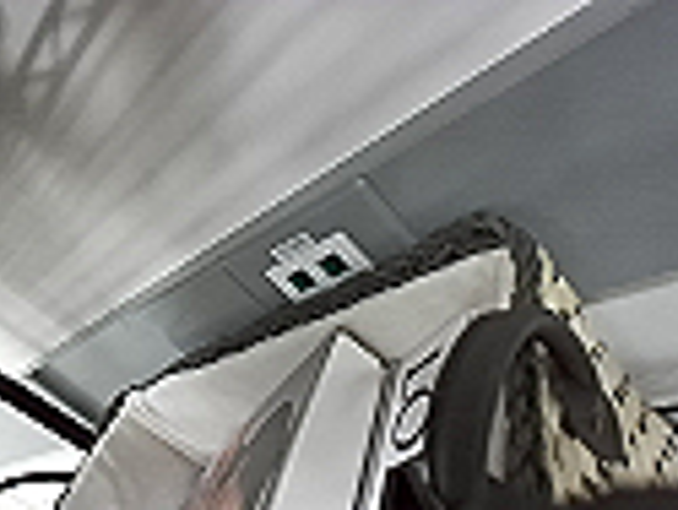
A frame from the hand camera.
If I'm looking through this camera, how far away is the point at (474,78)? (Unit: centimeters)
The point at (474,78) sits about 23cm away.
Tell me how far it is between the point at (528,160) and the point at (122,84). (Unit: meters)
The distance is about 0.25m.
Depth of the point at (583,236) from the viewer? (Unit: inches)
Roughly 8in.
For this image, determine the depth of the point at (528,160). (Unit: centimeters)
The depth is 20cm.
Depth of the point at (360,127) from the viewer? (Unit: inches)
Its depth is about 10in.
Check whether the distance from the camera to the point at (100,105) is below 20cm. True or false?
false
